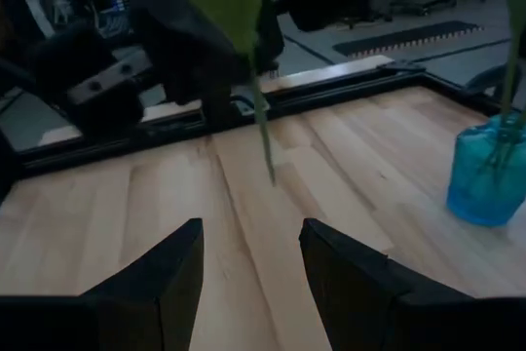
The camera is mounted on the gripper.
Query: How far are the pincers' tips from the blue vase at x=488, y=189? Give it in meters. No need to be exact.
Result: 0.29
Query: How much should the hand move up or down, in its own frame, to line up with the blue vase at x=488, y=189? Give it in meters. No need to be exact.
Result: down 0.06
